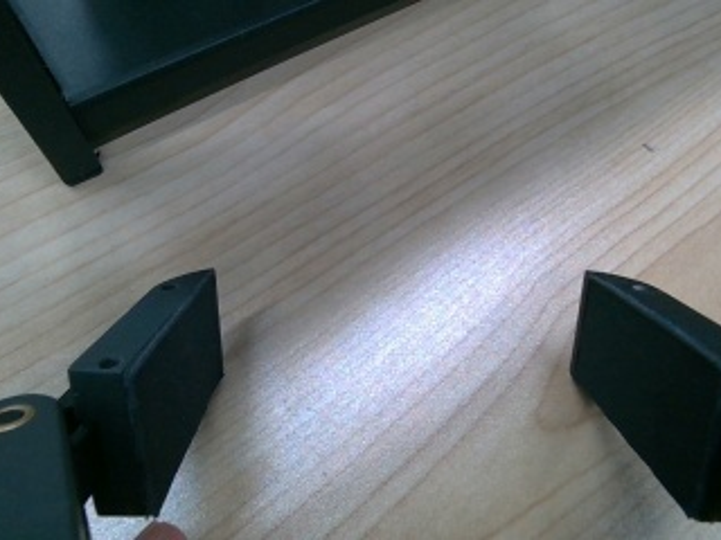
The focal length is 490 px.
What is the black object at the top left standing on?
A light wood-grain surface

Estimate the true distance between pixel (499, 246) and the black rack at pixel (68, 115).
15.0 centimeters.

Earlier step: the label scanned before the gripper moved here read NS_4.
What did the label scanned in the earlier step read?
NS_4

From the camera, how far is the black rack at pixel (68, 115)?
16.1 centimeters.

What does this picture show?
An open gripper with two dark jaws is over a light wood-grain surface, with part of a black framed object at the top left.

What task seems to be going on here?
The gripper is open and holding nothing, so the exact task isn't clear.

